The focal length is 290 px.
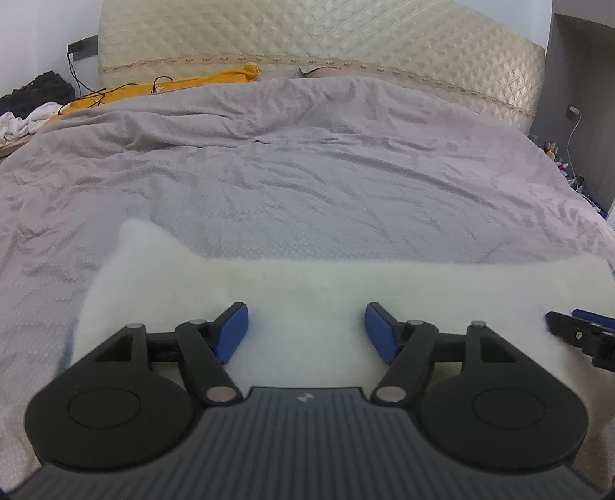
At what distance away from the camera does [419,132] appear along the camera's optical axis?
2.103 ft

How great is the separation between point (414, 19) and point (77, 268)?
1.143 meters

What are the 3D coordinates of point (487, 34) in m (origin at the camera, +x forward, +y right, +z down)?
(0.742, 0.715, -0.822)

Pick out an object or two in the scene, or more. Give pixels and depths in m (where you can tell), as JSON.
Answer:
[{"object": "white fleecy garment", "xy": [307, 280]}, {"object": "cream quilted mattress", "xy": [307, 34], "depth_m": 0.774}, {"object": "crumpled grey duvet", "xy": [288, 173], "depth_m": 0.451}]

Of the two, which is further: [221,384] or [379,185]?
[379,185]

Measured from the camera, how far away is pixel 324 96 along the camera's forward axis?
61.0 cm

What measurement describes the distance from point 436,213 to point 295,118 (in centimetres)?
38.8

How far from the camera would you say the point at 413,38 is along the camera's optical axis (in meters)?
0.781

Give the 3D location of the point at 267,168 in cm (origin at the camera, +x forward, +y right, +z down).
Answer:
(45.6, -6.4, -11.8)

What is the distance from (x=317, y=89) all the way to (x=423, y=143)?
0.929ft

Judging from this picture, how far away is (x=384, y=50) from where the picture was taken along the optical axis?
81.1 centimetres

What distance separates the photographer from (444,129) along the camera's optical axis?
65.5 cm

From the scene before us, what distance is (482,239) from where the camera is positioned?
34.7 cm

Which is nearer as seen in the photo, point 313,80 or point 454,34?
point 313,80

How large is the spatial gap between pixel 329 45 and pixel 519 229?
2.644ft

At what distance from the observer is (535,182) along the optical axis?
597 mm

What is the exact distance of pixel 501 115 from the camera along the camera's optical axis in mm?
946

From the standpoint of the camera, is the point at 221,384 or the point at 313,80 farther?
the point at 313,80
